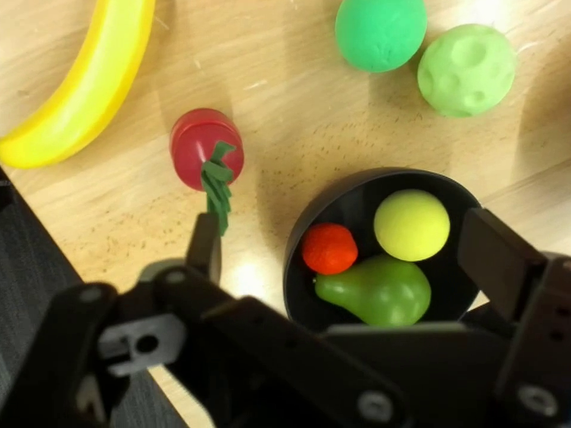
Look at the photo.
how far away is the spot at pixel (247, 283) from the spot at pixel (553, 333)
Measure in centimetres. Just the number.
31.9
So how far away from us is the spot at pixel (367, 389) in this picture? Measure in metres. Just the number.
0.070
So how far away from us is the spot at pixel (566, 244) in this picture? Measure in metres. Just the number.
0.454
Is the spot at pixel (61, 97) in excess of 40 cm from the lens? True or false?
false
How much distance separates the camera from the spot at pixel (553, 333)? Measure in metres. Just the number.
0.084
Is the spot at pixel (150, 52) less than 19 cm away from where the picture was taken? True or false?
false
